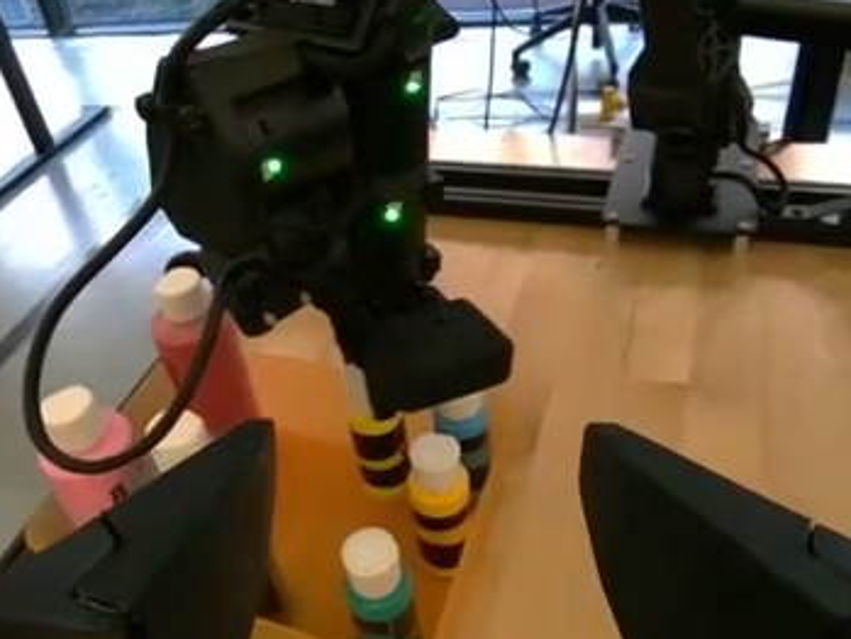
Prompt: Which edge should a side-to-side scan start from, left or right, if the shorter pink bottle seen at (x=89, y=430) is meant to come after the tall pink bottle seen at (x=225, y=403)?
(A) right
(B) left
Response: (A) right

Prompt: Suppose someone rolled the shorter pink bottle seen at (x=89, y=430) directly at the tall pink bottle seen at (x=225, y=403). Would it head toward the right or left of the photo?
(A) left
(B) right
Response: (B) right

